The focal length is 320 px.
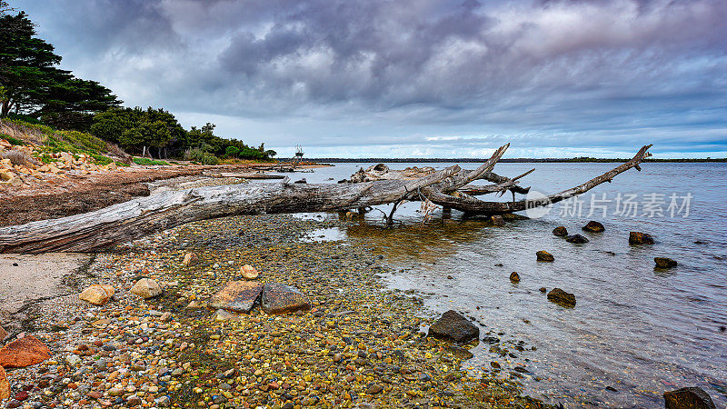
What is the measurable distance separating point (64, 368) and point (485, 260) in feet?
27.7

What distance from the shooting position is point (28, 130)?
24891 millimetres

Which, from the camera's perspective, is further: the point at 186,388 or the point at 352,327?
the point at 352,327

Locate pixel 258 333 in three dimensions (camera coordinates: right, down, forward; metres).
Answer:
(-1.46, 1.79, 4.50)

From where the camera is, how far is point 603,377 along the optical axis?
3.93 m

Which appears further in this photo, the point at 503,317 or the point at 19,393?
the point at 503,317

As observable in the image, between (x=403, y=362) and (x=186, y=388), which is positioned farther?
(x=403, y=362)

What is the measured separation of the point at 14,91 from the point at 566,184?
6509 cm

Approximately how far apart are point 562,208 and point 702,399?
758 inches

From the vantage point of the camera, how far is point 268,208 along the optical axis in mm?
10094

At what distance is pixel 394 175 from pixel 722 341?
15182 millimetres

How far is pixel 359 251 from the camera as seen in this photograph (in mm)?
9445

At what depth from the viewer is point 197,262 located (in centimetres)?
751

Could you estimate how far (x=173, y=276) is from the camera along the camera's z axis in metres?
6.51

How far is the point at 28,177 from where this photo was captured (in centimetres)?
1435

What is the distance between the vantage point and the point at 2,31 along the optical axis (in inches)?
1296

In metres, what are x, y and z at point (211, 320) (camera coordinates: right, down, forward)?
(-2.26, 1.72, 4.80)

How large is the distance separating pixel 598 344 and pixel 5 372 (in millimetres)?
6996

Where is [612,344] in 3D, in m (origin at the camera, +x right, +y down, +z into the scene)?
(3.58, 2.02, 4.66)

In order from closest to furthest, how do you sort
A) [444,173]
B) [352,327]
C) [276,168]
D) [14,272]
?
[352,327] → [14,272] → [444,173] → [276,168]

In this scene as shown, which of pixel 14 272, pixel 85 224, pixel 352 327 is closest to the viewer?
pixel 352 327

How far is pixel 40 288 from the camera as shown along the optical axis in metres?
5.20

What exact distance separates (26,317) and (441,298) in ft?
20.3
